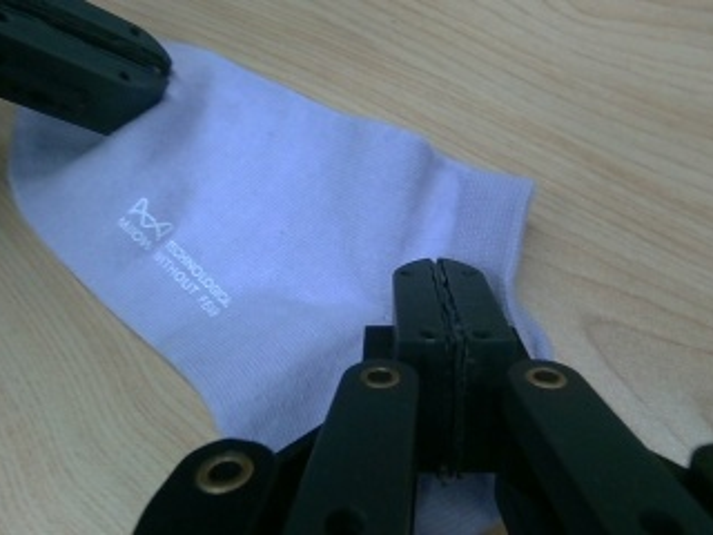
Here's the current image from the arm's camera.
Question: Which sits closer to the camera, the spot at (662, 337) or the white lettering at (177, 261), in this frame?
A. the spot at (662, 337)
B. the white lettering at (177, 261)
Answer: A. the spot at (662, 337)

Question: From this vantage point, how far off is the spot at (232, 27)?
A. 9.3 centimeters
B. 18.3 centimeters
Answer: B. 18.3 centimeters

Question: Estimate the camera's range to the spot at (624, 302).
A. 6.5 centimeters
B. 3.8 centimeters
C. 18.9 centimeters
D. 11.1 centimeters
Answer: D. 11.1 centimeters

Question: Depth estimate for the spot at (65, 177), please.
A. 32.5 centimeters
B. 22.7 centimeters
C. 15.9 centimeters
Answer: C. 15.9 centimeters

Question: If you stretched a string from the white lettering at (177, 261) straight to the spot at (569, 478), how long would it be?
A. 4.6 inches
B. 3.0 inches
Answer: A. 4.6 inches

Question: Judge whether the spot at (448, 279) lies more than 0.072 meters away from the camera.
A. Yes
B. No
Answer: A. Yes

